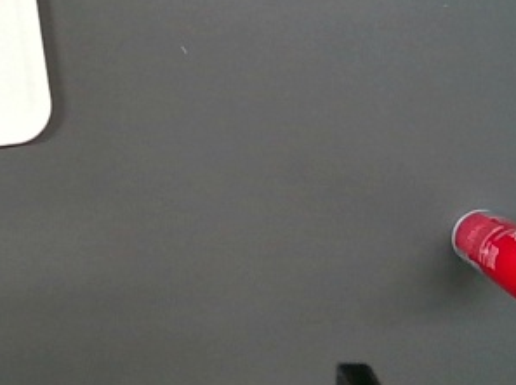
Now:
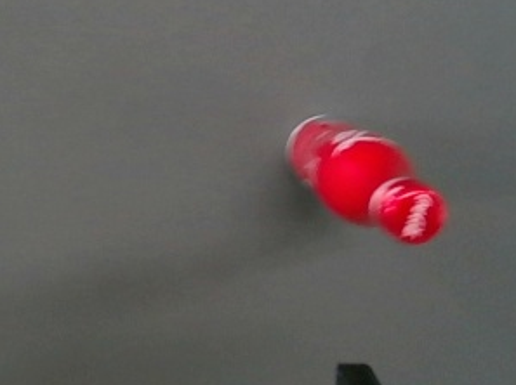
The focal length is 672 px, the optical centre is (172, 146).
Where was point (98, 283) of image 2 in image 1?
[286, 317]
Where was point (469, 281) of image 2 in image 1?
out of view
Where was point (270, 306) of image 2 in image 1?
[419, 354]
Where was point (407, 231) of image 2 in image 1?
out of view
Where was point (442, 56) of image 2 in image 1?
out of view
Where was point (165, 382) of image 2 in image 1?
out of view
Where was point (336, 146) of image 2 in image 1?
out of view
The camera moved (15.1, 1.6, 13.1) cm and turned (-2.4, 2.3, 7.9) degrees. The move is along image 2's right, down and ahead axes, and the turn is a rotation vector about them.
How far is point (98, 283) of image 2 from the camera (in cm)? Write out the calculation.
In image 1: (286, 317)
Lens distortion: small
With the camera's turn undone = (286, 317) rotated by (2.4, -2.3, -7.9) degrees = (278, 271)
Parallax in x = 278 - 98 = 180 px
Pixels from centre = 278 - 172 = 106 px
Depth = (focal length × move right - pixels from centre × move ahead) / parallax = (672 × 15.1 - 106 × 13.1) / 180 = (10147.2 - 1388.6) / 180 = 8758.6 / 180 = 48.7 cm
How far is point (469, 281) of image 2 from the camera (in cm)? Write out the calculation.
In image 1: out of view, so can't triangulate
Depth ≈ 49.4 cm
